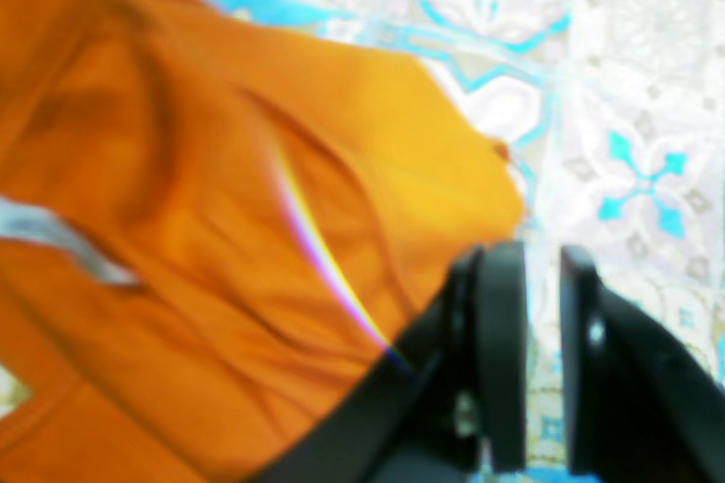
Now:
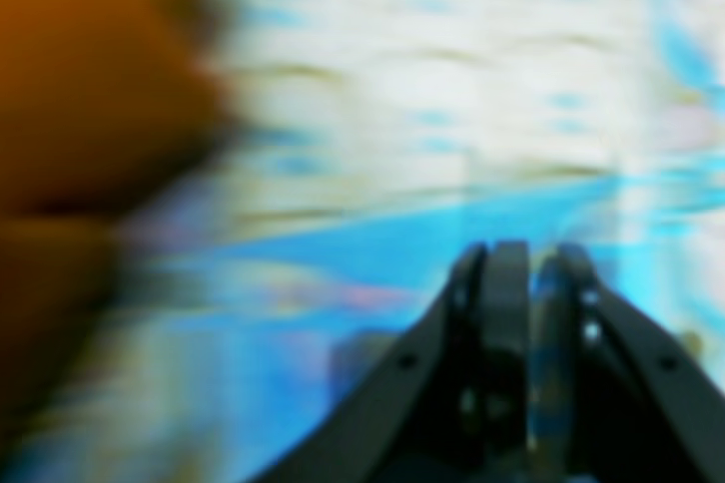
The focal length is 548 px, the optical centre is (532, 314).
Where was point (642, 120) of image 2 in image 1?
hidden
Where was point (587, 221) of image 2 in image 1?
out of view
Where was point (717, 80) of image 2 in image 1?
out of view
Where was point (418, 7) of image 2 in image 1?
hidden
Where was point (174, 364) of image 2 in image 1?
out of view
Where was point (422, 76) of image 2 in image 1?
hidden
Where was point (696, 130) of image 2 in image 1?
out of view
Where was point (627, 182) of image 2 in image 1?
out of view
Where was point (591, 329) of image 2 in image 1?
on the gripper
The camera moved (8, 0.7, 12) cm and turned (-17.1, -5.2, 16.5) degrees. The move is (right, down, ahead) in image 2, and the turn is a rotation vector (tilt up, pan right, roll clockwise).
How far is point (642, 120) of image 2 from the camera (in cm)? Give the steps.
Same point in image 1: hidden, so can't triangulate
Estimated depth ≈ 12.1 cm
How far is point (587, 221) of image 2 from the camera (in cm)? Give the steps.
Same point in image 1: out of view, so can't triangulate
Estimated depth ≈ 12.1 cm
